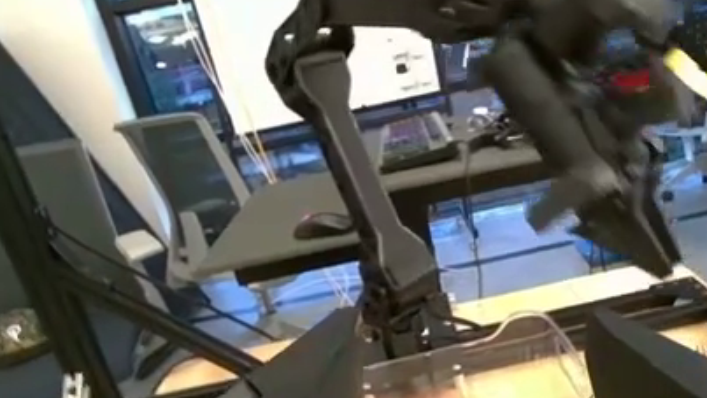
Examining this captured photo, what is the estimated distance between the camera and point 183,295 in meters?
2.48

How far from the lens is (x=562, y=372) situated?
602 millimetres

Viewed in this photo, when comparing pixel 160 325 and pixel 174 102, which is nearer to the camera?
pixel 160 325

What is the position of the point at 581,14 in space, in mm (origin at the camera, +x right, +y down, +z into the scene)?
(148, -119, 357)

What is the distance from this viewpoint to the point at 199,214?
2.34m

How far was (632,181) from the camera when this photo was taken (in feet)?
1.21

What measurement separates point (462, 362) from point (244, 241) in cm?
65.8

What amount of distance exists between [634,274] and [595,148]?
0.47m

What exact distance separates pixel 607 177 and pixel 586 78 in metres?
0.09

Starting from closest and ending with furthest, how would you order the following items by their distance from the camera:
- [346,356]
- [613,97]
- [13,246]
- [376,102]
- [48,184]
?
1. [346,356]
2. [613,97]
3. [13,246]
4. [48,184]
5. [376,102]

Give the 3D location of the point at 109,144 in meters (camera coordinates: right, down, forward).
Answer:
(-1.355, -0.300, 3.454)

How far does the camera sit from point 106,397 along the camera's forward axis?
0.68 meters

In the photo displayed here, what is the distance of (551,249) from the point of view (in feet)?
9.48

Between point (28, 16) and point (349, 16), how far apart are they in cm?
328.9

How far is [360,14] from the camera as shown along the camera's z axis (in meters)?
0.53

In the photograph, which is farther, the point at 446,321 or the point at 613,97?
the point at 446,321

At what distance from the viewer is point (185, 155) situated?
2.19 metres

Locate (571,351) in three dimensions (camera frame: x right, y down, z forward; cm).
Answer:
(25.2, 17.7, 62.3)

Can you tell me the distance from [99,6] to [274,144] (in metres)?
1.28

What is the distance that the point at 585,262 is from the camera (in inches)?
104.82

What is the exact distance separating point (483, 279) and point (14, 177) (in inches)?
94.15

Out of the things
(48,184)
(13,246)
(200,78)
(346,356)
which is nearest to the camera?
(346,356)
